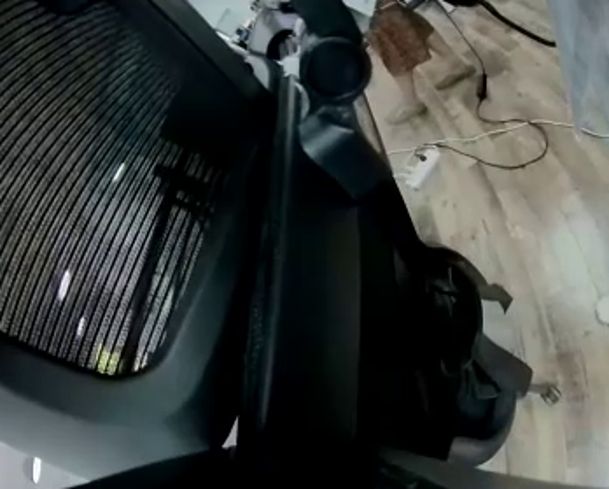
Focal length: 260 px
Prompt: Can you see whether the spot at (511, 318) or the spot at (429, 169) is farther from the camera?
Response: the spot at (429, 169)

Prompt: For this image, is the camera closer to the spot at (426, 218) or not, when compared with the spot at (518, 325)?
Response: no

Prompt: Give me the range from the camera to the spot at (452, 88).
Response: 1.41 m

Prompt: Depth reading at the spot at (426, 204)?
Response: 1.28 m

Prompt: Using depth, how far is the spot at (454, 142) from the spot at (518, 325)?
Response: 0.95 m

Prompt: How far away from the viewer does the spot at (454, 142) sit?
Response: 1.28 m

